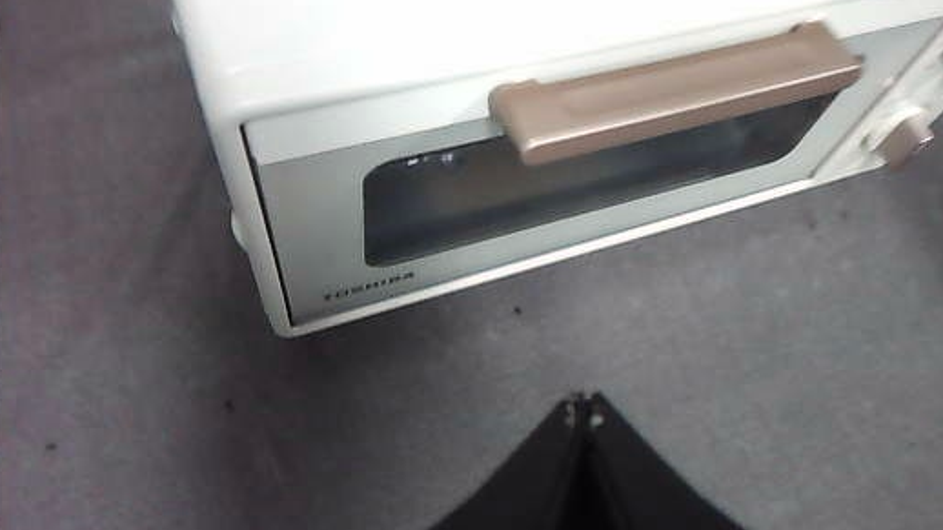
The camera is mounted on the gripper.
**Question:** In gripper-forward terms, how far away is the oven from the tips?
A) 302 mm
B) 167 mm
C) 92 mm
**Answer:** B

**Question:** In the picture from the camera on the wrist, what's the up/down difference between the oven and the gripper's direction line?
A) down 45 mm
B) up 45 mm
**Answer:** B

